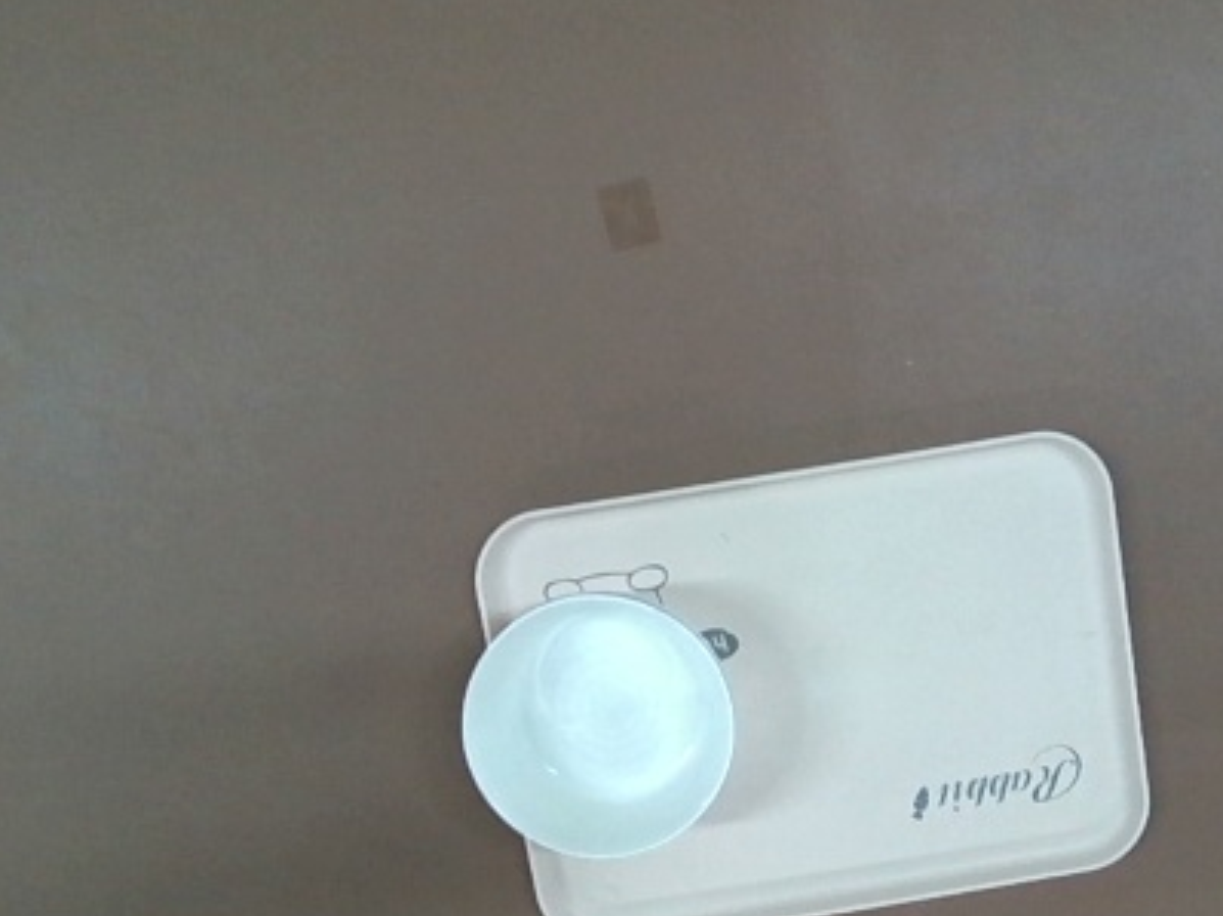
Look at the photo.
<question>Not the length, the width: how wide is the light blue cup @ (602, 709)?
(A) 120 millimeters (B) 57 millimeters</question>
<answer>(A) 120 millimeters</answer>
<question>Depth of the light blue cup @ (602, 709) from the viewer?
(A) 903 millimeters (B) 563 millimeters</question>
<answer>(B) 563 millimeters</answer>
